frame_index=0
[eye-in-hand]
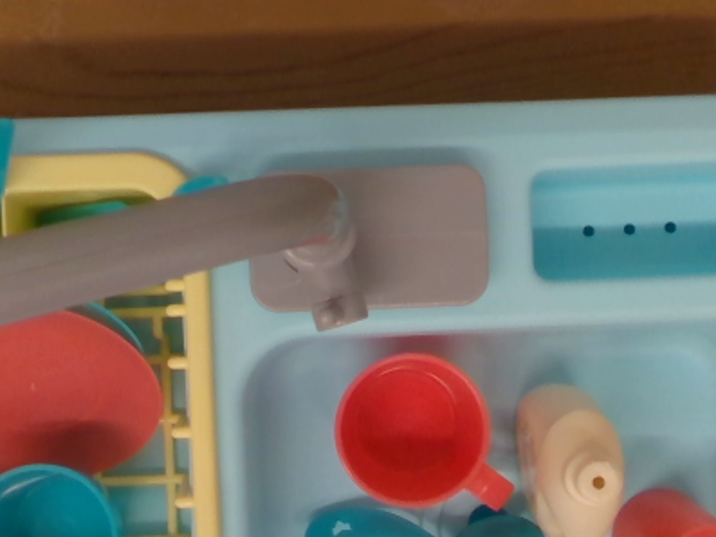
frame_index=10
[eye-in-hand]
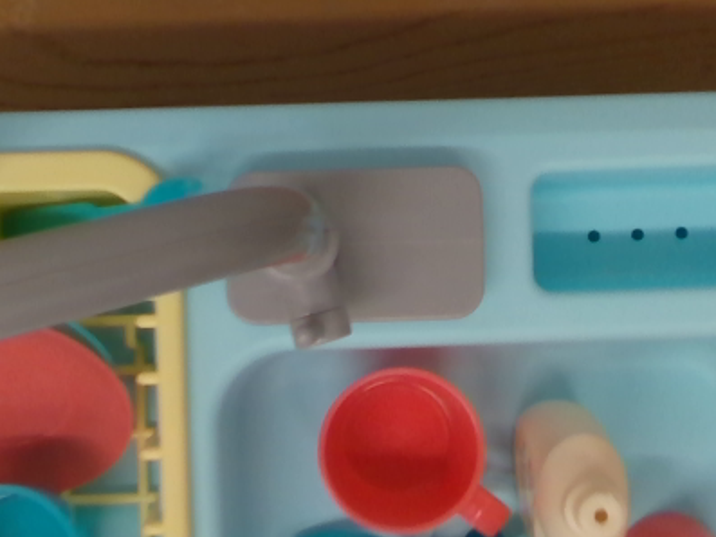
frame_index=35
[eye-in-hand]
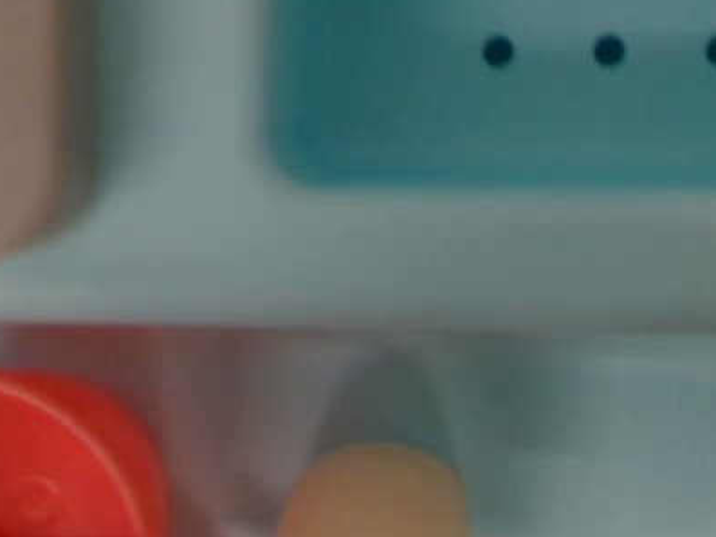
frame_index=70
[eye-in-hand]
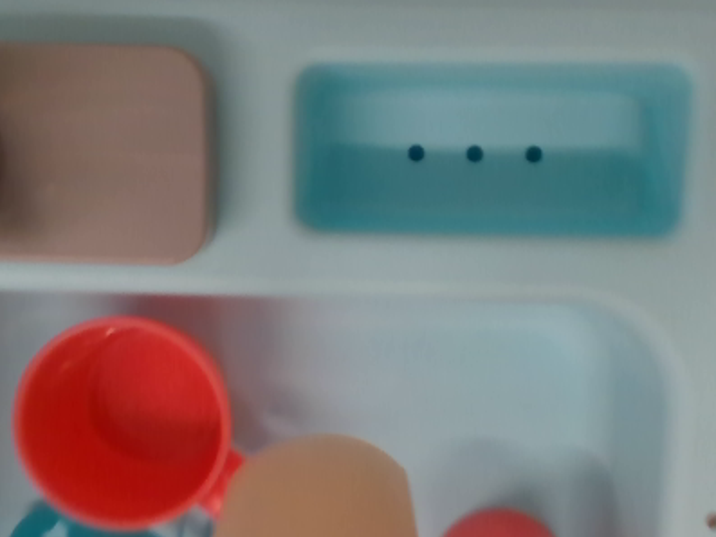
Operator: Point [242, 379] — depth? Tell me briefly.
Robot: Point [242, 379] sits about 33.0 centimetres away.
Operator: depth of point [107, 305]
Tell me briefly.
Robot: Roughly 32.5 centimetres.
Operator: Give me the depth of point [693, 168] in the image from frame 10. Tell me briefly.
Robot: Depth: 38.2 centimetres.
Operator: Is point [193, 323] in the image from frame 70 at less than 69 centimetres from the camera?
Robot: yes
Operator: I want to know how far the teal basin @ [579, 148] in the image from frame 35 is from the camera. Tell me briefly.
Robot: About 16.8 centimetres.
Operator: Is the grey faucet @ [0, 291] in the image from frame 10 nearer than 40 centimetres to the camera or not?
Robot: yes
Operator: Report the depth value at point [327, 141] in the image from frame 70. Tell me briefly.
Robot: 30.4 centimetres or so.
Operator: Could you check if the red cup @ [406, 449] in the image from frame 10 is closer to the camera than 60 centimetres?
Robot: yes
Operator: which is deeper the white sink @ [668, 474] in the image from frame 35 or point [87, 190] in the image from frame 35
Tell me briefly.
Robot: My answer is the white sink @ [668, 474] in the image from frame 35.
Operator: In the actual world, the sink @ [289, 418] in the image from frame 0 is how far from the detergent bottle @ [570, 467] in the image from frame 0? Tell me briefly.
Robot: It comes to 12.8 centimetres.
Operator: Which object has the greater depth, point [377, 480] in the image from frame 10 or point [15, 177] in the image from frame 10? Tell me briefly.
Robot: It's point [377, 480] in the image from frame 10.
